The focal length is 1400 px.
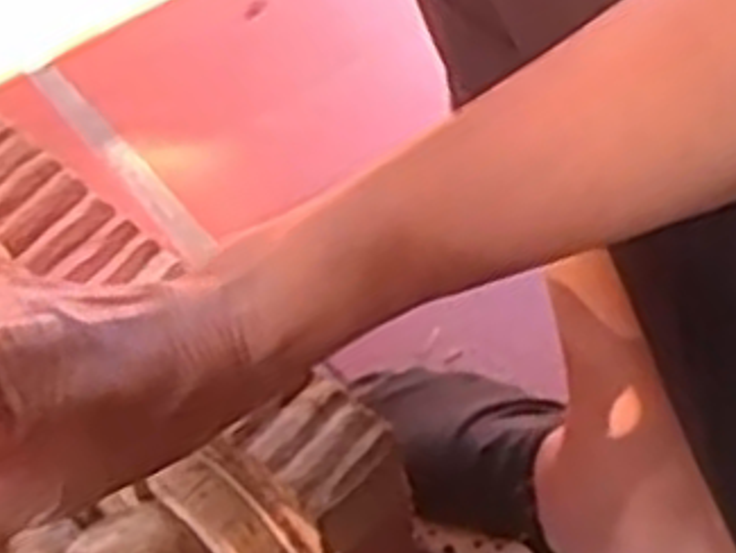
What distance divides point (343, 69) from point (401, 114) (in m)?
0.056

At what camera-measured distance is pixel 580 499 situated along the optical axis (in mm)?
606

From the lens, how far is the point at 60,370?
37.6cm

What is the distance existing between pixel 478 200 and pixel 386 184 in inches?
1.16

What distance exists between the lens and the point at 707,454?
18.09 inches

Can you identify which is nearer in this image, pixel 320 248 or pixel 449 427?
pixel 320 248

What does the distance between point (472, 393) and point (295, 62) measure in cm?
31.3

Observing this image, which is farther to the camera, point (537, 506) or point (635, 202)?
point (537, 506)

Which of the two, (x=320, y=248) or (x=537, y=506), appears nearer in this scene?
(x=320, y=248)

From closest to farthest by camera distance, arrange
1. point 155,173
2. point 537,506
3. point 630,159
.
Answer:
point 630,159, point 537,506, point 155,173

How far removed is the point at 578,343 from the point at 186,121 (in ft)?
1.239

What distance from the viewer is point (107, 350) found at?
38.5 cm

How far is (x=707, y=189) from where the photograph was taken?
0.403 m

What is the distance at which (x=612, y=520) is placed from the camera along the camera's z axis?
600 mm

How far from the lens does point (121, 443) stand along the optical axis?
389 millimetres

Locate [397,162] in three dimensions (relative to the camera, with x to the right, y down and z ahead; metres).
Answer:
(0.009, -0.034, 0.416)

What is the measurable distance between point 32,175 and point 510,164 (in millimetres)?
230

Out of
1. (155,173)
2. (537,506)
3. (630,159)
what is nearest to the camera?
(630,159)

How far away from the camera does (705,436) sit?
1.509 feet

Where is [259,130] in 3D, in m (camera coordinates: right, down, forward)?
(-0.066, -0.091, 0.872)

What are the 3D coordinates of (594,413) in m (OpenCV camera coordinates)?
(0.097, 0.058, 0.592)

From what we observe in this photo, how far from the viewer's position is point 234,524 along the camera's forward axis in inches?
18.93
